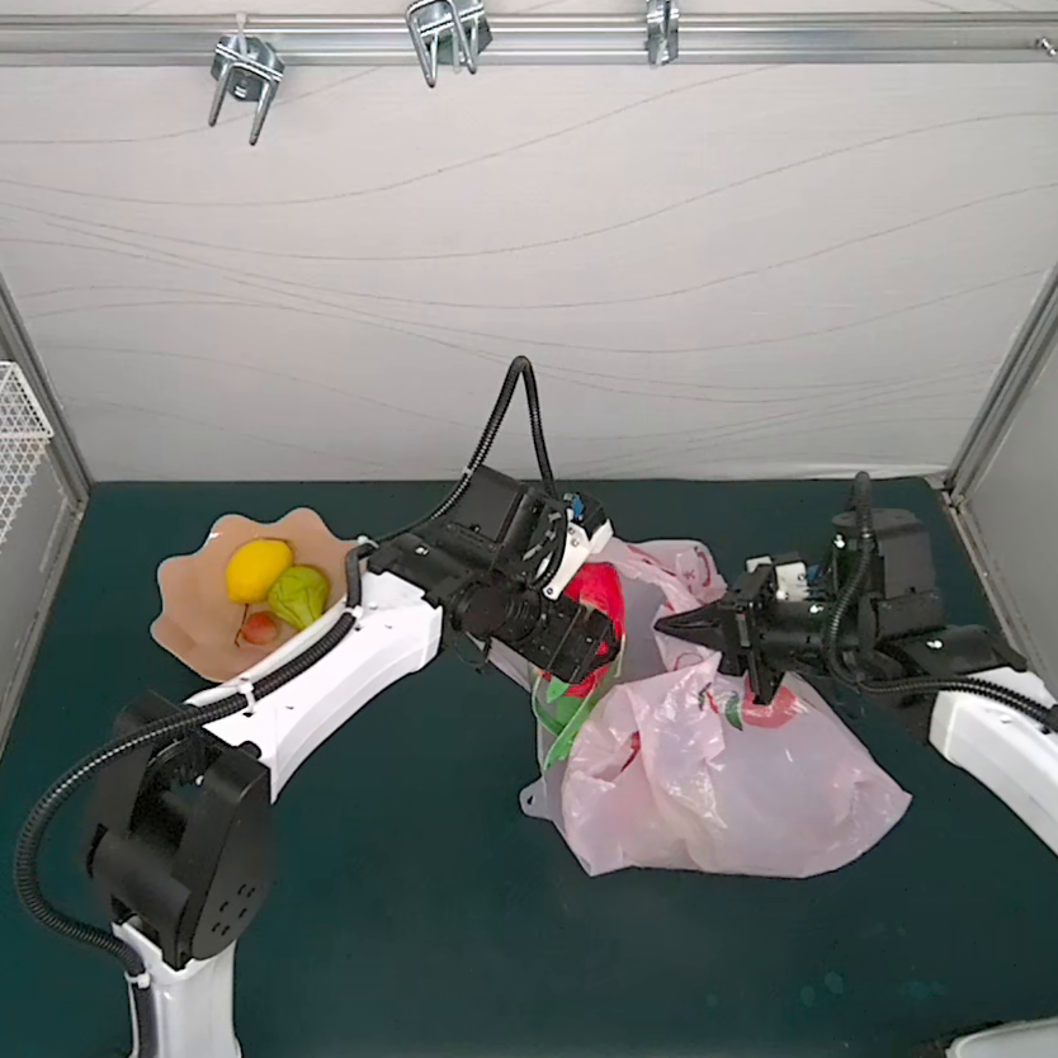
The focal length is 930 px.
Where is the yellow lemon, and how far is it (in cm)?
(249, 574), 108.4 cm
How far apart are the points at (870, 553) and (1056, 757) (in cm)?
18.0
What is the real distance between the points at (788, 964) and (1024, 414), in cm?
74.4
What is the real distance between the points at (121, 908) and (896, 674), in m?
0.50
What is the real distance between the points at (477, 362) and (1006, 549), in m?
0.75
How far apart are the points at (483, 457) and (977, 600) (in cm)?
75.2
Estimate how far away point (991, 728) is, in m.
0.56
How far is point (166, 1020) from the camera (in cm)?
56.7
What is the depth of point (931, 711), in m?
0.60
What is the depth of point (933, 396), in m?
1.18
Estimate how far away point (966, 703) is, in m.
0.58
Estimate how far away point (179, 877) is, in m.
0.49
